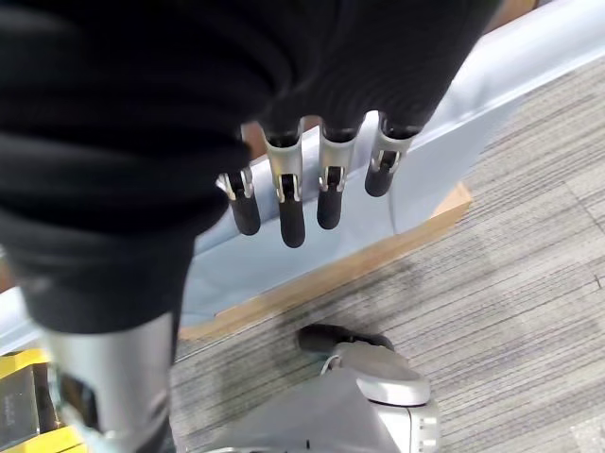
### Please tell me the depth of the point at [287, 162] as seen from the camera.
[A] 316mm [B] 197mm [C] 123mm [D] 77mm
C

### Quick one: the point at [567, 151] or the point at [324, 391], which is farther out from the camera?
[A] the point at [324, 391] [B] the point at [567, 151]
B

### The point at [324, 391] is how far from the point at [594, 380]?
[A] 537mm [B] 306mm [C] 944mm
A

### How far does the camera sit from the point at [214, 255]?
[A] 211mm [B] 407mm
A

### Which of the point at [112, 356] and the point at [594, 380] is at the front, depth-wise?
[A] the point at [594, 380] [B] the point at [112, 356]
B

